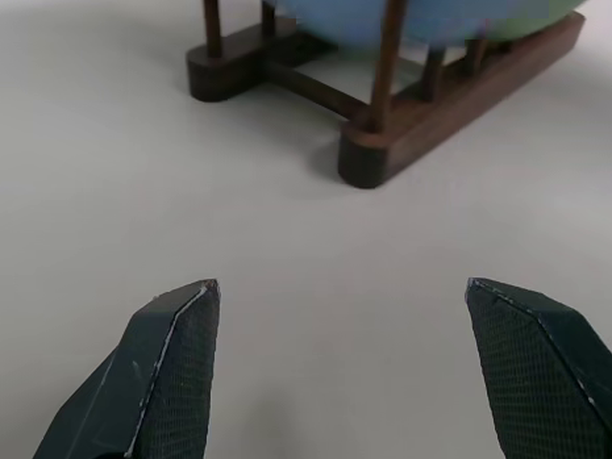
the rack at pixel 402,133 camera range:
21 centimeters
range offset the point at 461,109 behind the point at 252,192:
4 centimeters
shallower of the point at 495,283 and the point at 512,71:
the point at 495,283
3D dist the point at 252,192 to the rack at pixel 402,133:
6 centimeters
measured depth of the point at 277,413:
12 centimeters
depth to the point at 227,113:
25 centimeters
